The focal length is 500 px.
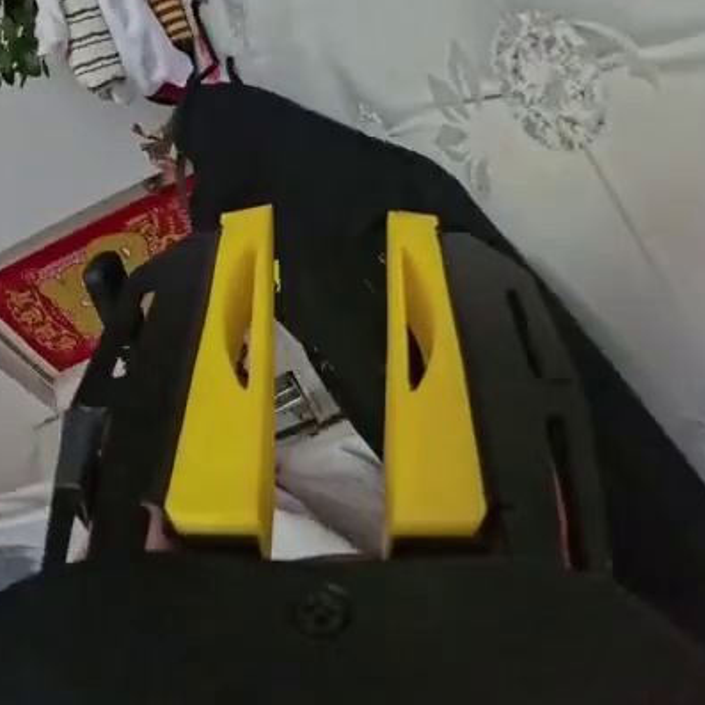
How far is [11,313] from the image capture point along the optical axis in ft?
6.084

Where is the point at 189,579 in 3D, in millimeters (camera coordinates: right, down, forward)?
(-18, 27, 54)

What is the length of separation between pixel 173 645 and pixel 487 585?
0.114 feet

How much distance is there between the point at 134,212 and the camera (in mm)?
1760

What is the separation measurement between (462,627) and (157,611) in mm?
33

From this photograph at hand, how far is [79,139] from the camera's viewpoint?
52.22 inches

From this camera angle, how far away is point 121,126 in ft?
4.459

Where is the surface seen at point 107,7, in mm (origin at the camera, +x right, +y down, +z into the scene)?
(-289, -395, 445)

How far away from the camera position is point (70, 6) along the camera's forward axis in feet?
1.395

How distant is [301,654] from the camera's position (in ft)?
0.163

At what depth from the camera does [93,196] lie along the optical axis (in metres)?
1.496

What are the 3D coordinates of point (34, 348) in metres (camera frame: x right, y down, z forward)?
(-1.453, 0.050, 2.036)

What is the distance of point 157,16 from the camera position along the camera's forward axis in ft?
1.613

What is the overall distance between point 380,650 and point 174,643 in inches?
0.85

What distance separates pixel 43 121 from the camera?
48.57 inches
